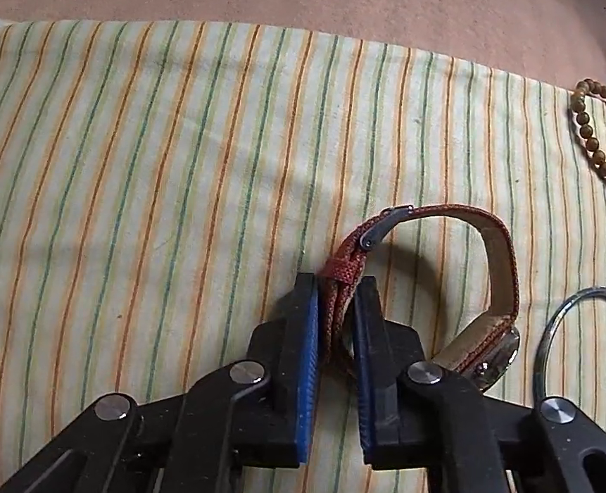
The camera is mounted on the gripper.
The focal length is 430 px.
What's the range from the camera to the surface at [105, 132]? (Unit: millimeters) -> About 122 mm
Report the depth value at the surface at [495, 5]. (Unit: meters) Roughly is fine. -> About 0.18 m
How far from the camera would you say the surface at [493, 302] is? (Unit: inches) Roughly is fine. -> About 5 in
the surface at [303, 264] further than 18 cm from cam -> No
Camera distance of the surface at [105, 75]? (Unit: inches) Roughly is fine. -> About 5 in
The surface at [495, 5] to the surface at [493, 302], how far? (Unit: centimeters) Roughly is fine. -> About 15 cm
